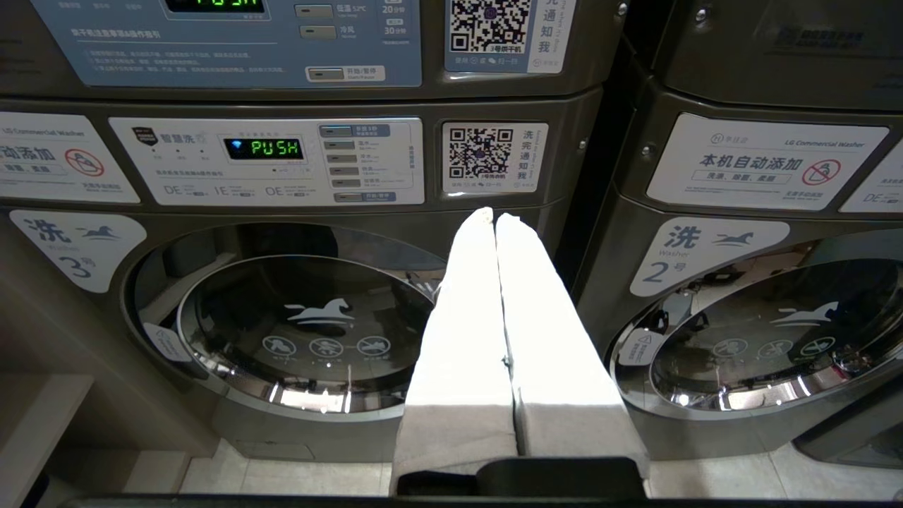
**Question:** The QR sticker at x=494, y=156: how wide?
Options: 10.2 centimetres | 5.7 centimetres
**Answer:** 10.2 centimetres

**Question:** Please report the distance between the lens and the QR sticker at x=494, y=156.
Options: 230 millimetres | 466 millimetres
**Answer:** 466 millimetres

